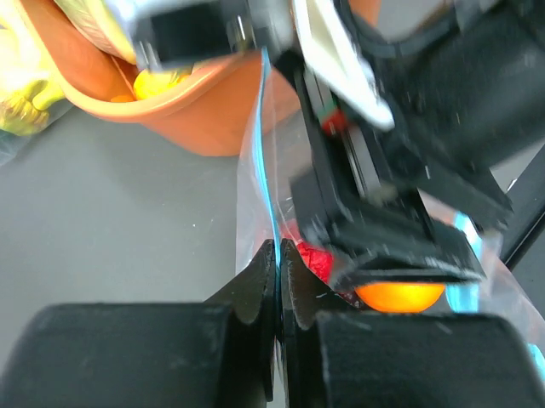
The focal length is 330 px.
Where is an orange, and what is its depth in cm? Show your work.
Position in the image: (394, 297)
Edge pixels: (360, 297), (438, 297)
Apparent span = 438 − 360 = 78 px
Real span ≈ 5.6 cm
Depth = focal length × real span ÷ apparent span = 330 × 5.6 ÷ 78 = 23.7 cm
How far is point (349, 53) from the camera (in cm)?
8.5
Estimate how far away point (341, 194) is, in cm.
8.4
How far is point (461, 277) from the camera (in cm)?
13.5
